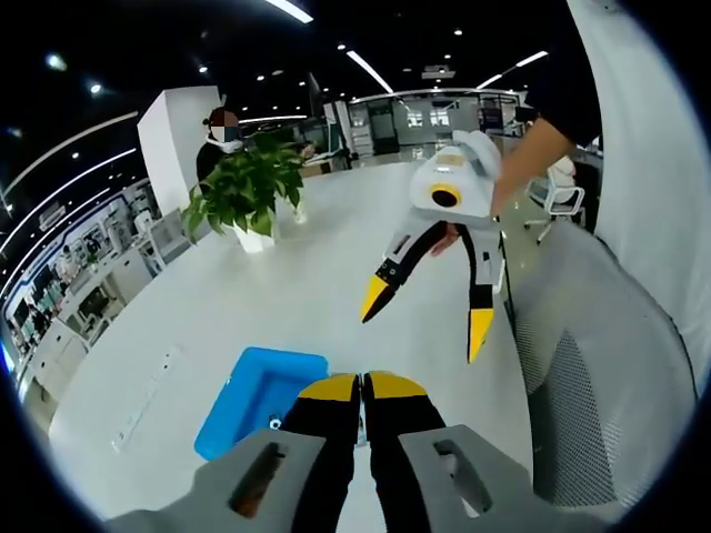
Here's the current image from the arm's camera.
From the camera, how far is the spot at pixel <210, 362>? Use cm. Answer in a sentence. Relative to the camera, the spot at pixel <210, 362> sits at a depth of 32.2 centimetres.
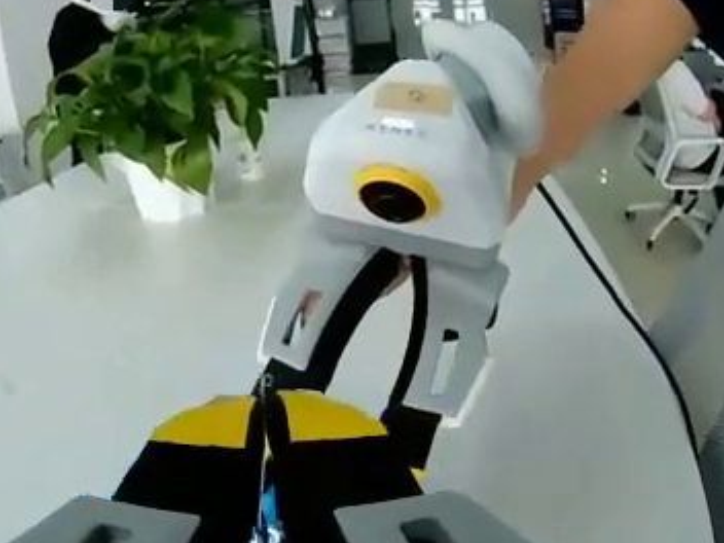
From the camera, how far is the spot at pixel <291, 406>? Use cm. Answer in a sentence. Relative to the camera, the spot at pixel <291, 406> sits at a depth of 10.6 centimetres.
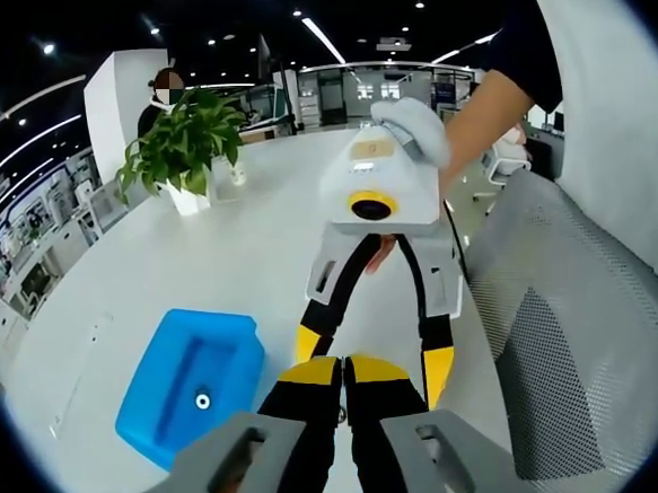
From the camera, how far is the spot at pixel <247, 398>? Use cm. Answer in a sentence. Relative to the camera, the spot at pixel <247, 398> sits at a depth of 17.6 centimetres.
